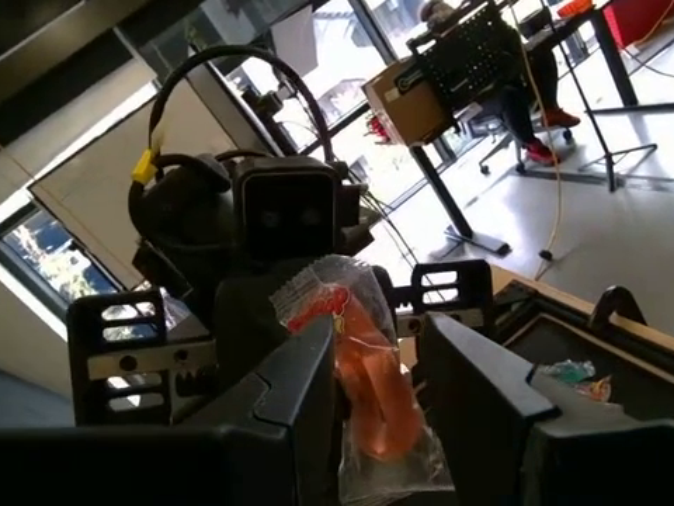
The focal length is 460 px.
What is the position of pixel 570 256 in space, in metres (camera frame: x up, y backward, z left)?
(-0.017, -2.201, -1.140)

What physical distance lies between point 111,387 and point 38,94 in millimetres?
3845

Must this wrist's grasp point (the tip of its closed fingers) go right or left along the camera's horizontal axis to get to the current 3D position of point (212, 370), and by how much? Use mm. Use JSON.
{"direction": "left", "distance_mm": 63}

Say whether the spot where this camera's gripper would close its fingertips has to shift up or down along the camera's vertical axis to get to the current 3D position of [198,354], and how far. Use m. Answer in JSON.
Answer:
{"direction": "down", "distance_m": 0.023}

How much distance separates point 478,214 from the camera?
10.150ft

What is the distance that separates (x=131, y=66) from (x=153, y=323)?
3.757 meters

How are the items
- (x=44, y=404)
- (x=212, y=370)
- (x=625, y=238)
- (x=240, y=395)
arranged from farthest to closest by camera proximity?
(x=44, y=404) > (x=625, y=238) > (x=212, y=370) > (x=240, y=395)

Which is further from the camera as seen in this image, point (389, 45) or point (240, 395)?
point (389, 45)

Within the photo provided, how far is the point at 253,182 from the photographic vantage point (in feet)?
0.678

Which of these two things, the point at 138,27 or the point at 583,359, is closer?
the point at 583,359

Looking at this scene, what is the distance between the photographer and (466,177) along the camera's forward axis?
361.4 centimetres

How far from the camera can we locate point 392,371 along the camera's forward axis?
0.369ft

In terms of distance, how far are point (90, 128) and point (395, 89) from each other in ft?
7.783

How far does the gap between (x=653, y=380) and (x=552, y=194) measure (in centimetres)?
249.3

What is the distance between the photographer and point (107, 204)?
9.851 feet

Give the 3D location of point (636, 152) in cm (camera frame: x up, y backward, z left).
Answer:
(57.6, -257.4, -171.8)

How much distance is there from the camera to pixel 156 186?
257 millimetres

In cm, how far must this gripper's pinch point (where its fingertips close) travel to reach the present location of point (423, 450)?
3.2

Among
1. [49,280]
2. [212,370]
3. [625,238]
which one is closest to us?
[212,370]

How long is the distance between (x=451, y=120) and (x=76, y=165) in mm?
2348

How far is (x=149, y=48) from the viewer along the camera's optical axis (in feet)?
11.082

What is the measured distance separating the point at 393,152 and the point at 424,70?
57.09 inches

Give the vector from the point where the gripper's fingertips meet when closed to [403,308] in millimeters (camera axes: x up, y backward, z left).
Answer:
(-8, -114, -21)

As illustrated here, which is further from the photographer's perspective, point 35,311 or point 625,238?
point 35,311

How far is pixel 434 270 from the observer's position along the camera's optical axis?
21.9cm

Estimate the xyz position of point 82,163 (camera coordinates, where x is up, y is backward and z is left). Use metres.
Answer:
(0.576, -2.941, 1.646)

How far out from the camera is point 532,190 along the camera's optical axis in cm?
292.0
